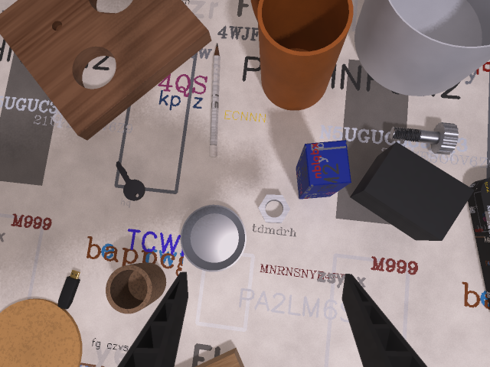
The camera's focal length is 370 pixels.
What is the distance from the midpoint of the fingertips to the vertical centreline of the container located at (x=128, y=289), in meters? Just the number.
0.117
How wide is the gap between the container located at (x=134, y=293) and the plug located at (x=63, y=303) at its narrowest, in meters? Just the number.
0.046
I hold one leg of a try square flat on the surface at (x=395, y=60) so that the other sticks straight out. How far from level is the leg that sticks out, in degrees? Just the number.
1
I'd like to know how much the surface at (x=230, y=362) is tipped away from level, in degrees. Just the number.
0
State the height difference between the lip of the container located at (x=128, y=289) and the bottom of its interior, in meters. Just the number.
0.038
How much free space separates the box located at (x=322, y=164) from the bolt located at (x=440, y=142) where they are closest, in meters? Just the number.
0.062
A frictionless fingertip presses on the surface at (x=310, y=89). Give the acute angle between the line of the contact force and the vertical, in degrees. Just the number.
90
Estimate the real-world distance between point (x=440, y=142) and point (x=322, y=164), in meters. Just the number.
0.141
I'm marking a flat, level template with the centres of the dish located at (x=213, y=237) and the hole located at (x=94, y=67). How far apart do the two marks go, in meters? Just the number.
0.206
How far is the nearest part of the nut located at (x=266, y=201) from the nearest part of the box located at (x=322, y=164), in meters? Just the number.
0.013
